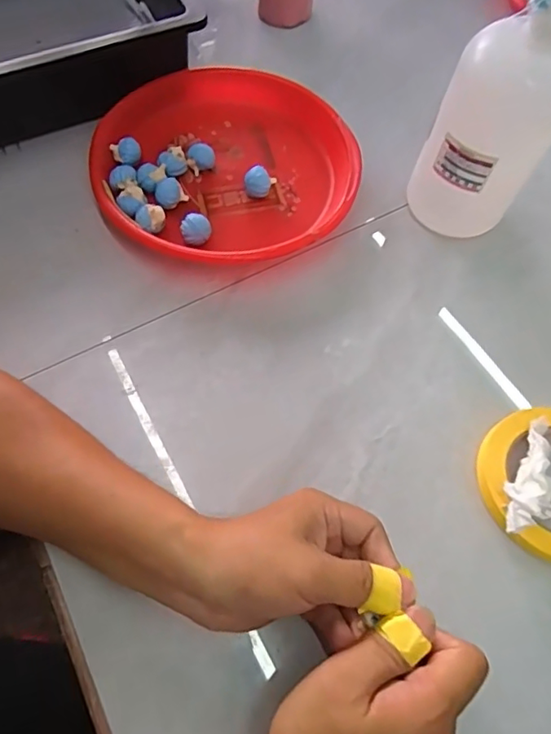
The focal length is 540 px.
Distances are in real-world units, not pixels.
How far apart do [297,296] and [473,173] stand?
0.175m

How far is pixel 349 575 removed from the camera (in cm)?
31.6

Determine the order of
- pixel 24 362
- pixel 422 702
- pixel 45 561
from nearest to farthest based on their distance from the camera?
1. pixel 422 702
2. pixel 45 561
3. pixel 24 362

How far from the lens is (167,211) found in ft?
1.640

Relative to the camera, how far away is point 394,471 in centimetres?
43.1

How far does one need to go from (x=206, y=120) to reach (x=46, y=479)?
0.408m

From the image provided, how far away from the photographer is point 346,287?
500 millimetres

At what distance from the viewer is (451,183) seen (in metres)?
0.466

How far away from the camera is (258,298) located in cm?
48.3

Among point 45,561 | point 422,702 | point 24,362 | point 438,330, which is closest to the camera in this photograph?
point 422,702

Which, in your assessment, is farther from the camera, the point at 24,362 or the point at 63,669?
the point at 63,669

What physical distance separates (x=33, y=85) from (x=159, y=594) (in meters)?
0.446

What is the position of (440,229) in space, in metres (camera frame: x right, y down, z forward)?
(0.148, -0.130, 0.508)

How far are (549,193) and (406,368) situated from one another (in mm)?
251

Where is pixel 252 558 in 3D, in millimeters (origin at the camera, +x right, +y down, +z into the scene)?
(-15, 104, 312)

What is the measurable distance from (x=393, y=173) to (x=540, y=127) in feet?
0.549

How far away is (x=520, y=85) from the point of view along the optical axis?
15.68 inches

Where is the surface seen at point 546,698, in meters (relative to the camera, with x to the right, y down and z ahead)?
(0.166, 0.204, 0.381)

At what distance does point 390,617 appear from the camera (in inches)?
12.65

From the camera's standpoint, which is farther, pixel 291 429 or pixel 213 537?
pixel 291 429

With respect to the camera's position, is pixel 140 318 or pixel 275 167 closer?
pixel 140 318

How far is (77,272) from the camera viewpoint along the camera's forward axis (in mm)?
474

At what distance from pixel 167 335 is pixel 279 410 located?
11.6 cm
